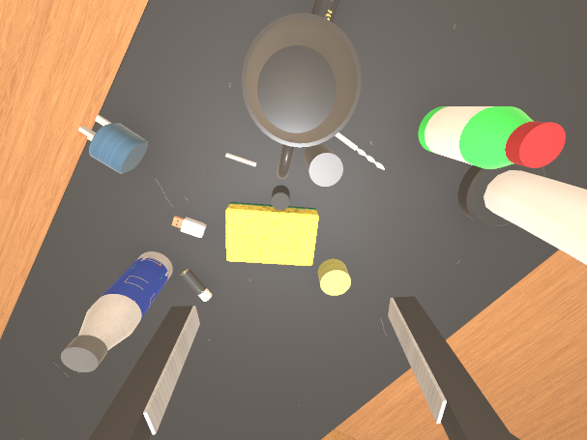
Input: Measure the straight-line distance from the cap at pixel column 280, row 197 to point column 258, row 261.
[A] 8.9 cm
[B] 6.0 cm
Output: A
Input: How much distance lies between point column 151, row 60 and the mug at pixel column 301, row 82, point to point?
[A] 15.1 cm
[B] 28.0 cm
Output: A
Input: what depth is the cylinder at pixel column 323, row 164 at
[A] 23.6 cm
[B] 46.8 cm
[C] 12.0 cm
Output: A
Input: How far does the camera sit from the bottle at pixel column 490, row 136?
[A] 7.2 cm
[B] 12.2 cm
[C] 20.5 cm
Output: C
